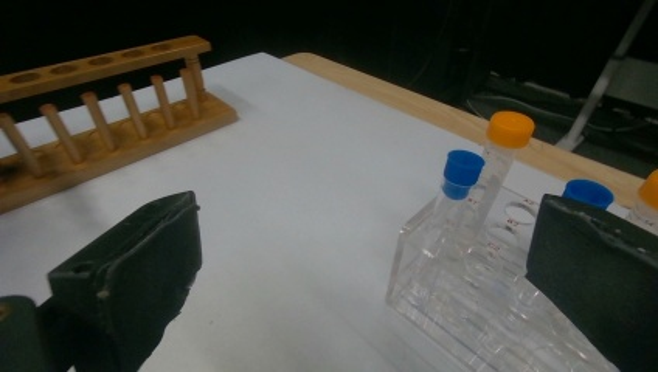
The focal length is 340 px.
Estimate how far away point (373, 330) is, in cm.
21.0
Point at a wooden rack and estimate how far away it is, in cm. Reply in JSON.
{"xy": [100, 117], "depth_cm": 30.9}
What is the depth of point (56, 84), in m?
0.29
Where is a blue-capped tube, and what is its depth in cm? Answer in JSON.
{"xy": [464, 175], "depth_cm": 15.0}
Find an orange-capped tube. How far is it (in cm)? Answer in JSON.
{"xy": [511, 129], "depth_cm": 16.7}
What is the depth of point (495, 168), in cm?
18.3
